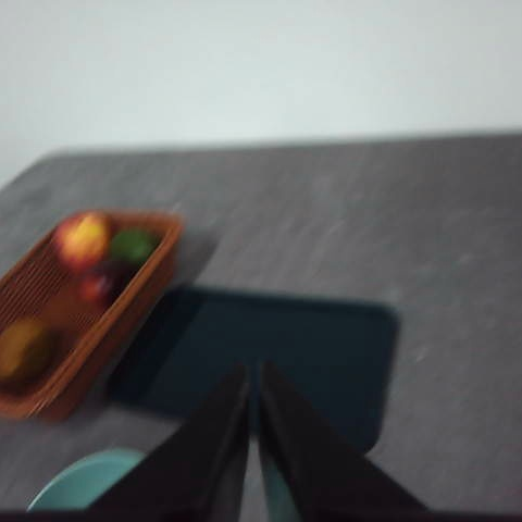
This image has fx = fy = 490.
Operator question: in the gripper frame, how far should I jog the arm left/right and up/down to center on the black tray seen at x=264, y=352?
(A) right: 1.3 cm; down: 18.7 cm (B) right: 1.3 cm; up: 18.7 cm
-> A
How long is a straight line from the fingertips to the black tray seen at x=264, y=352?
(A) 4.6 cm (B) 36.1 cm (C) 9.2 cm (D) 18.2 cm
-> B
